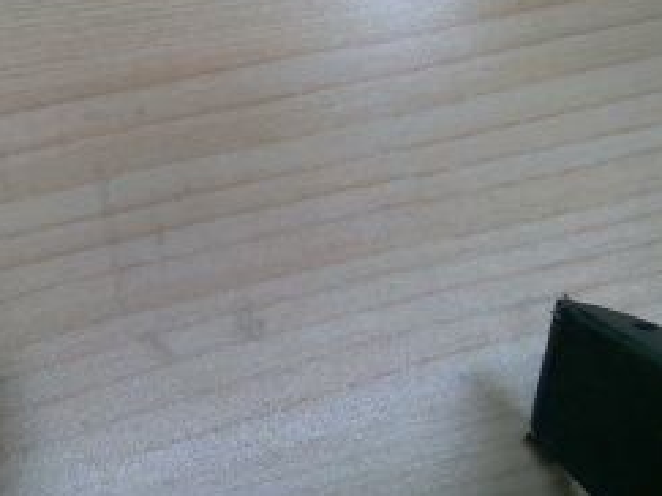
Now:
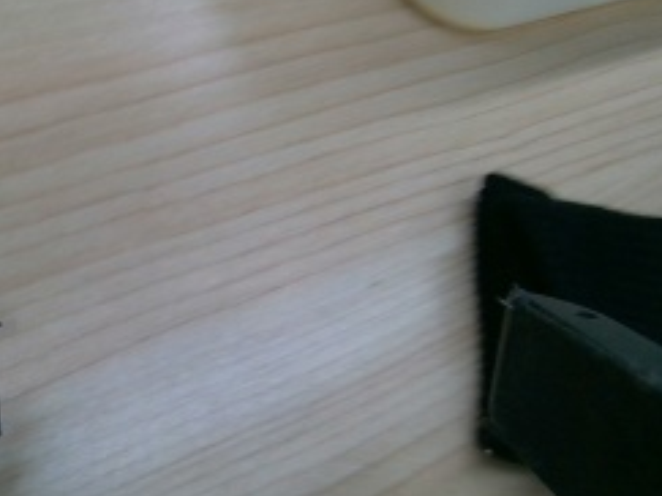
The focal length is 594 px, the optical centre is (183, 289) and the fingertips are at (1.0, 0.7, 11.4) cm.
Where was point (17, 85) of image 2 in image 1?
[265, 45]
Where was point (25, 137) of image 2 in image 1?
[274, 104]
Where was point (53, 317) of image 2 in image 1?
[310, 320]
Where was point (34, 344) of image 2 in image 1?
[284, 353]
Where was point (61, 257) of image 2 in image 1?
[316, 248]
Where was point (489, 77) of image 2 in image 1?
out of view
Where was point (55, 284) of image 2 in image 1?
[310, 281]
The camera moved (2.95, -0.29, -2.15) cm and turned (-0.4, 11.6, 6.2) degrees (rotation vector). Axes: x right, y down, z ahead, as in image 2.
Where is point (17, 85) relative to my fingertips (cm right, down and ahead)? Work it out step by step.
In image 1: (265, 45)
Lens distortion: small
With the camera's turn undone = (265, 45) rotated by (0.4, -11.6, -6.2) degrees = (117, 40)
Shift in x = 117 - 17 = 100 px
Pixels from centre = 117 - 183 = -66 px
Depth = (focal length * move right - pixels from centre * move ahead) / shift = (594 * 2.95 - (-66) * (-2.15)) / 100 = (1752.3 - 141.9) / 100 = 1610.4 / 100 = 16.1 cm
Right of the camera = (x - centre x) * depth / focal length = (17 - 183) * 16.1 / 594 = -4.5 cm
Down from the camera = (y - centre y) * depth / focal length = (85 - 289) * 16.1 / 594 = -5.5 cm
Offset = (right, down, depth) - fingertips = (-4.5, -5.5, 16.1) - (1.0, 0.7, 11.4) = (-5.5, -6.2, 4.7) cm
Between the fingers? no
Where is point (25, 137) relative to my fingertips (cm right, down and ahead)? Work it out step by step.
In image 1: (274, 104)
Lens distortion: small
With the camera's turn undone = (274, 104) rotated by (0.4, -11.6, -6.2) degrees = (133, 99)
Shift in x = 133 - 25 = 108 px
Pixels from centre = 133 - 183 = -50 px
Depth = (focal length * move right - pixels from centre * move ahead) / shift = (594 * 2.95 - (-50) * (-2.15)) / 108 = (1752.3 - 107.5) / 108 = 1644.8 / 108 = 15.2 cm
Right of the camera = (x - centre x) * depth / focal length = (25 - 183) * 15.2 / 594 = -4.0 cm
Down from the camera = (y - centre y) * depth / focal length = (137 - 289) * 15.2 / 594 = -3.9 cm
Offset = (right, down, depth) - fingertips = (-4.0, -3.9, 15.2) - (1.0, 0.7, 11.4) = (-5.0, -4.6, 3.8) cm
Between the fingers? no
